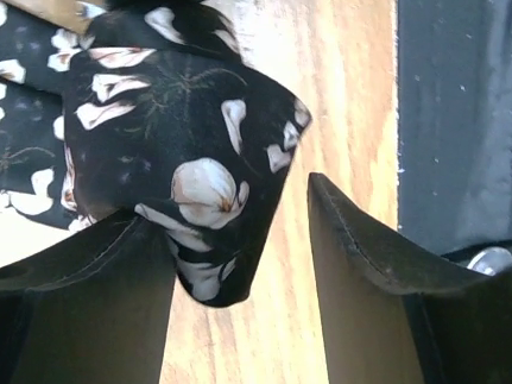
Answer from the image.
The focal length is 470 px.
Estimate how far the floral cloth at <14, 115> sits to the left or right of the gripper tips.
7.1 centimetres left to line up with the floral cloth at <14, 115>.

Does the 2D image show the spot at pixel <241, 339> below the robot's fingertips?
Yes.

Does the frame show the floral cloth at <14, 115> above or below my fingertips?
The floral cloth at <14, 115> appears above the fingertips in the frame.

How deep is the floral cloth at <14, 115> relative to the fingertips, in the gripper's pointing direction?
Around 1.3 centimetres forward.

